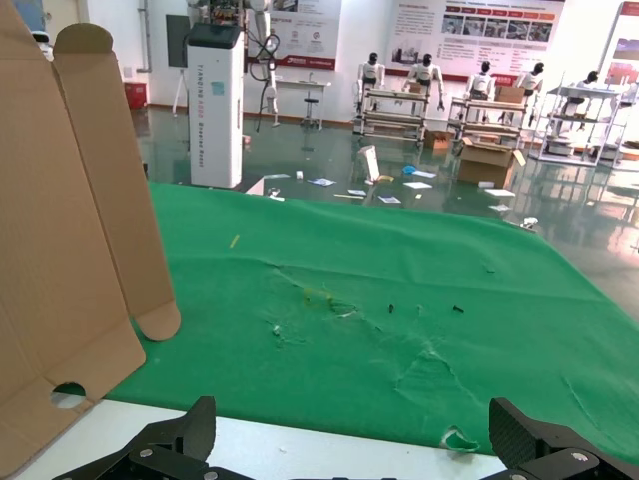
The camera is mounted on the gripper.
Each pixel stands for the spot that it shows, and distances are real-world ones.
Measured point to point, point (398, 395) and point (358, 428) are 0.06 m apart.
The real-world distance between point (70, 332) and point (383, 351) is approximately 0.30 m.
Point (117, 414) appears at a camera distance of 0.31 m.
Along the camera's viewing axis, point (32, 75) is 0.29 m out.
